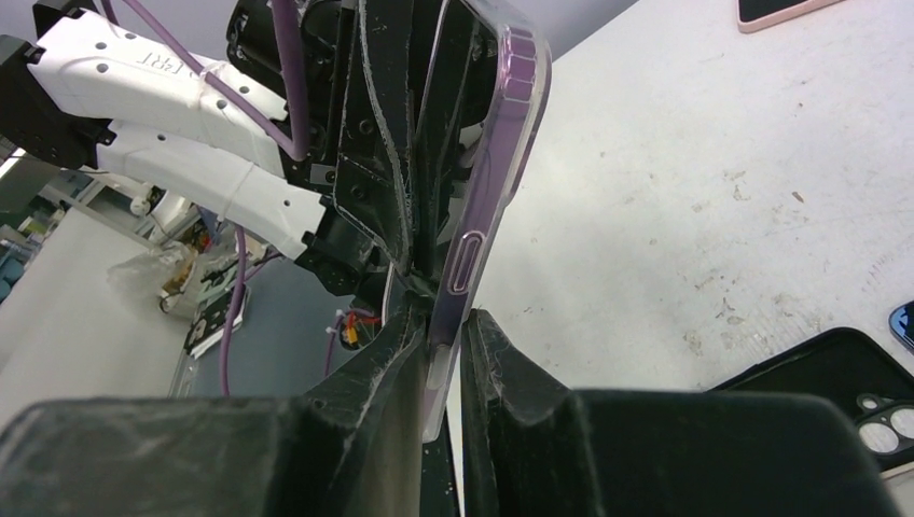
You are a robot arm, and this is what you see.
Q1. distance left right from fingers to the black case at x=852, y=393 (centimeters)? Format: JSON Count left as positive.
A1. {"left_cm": -23.9}

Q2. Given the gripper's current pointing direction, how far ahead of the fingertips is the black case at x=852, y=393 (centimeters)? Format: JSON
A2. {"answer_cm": 3.2}

